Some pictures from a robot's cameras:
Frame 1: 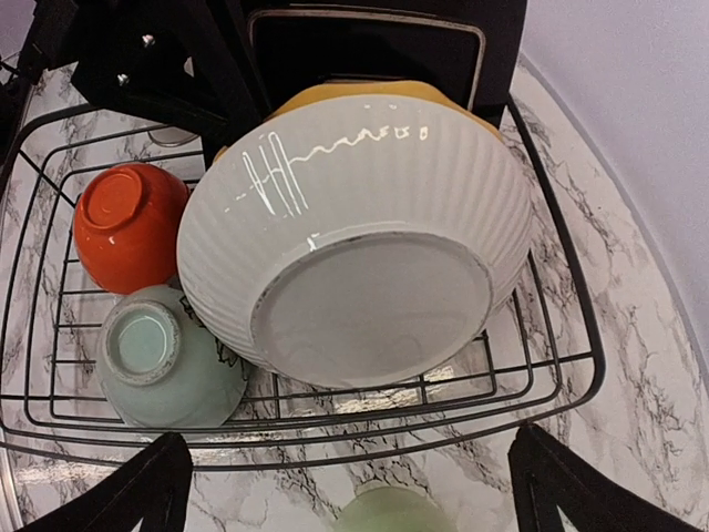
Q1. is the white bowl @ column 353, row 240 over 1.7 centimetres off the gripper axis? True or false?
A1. True.

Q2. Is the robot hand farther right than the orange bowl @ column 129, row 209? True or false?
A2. True.

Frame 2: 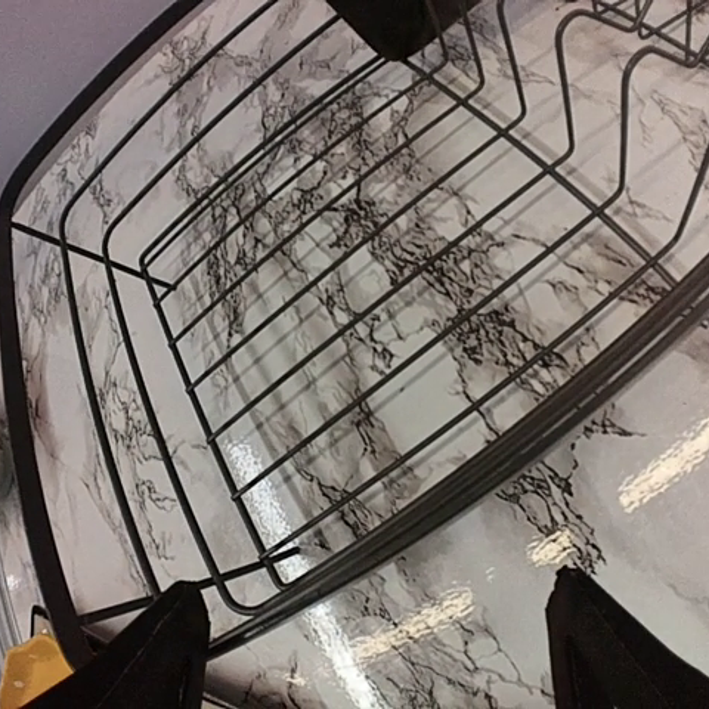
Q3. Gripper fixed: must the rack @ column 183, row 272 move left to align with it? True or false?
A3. False.

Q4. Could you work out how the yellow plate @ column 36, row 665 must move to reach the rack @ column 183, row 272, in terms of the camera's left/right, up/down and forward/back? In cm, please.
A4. Right by 9.2 centimetres; up by 23.9 centimetres; forward by 6.8 centimetres.

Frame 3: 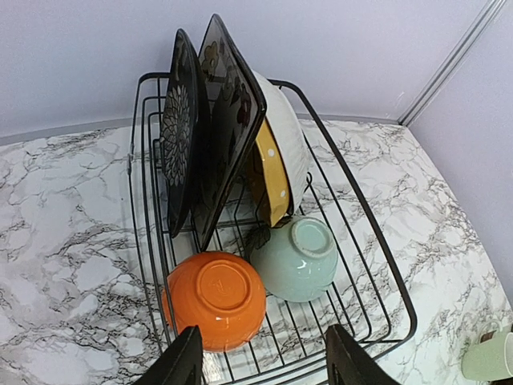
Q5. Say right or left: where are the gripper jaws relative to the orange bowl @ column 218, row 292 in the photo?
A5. Right.

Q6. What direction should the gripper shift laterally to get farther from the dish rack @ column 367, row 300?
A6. Left.

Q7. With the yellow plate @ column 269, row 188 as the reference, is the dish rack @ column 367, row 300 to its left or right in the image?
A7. Right.

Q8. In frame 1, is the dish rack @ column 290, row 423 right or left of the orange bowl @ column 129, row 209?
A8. Right.

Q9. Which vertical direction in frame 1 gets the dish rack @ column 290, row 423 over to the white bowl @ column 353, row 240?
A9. Up.

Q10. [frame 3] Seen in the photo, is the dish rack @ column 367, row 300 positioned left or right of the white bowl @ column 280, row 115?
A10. Right.

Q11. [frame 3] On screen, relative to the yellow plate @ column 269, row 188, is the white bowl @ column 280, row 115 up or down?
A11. Up.

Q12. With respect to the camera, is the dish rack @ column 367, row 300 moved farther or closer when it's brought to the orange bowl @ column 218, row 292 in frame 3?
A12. Closer.

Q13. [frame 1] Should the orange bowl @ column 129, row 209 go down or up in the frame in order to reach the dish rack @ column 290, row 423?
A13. Down.

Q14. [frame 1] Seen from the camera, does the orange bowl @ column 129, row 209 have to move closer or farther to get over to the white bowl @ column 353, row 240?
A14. Closer.

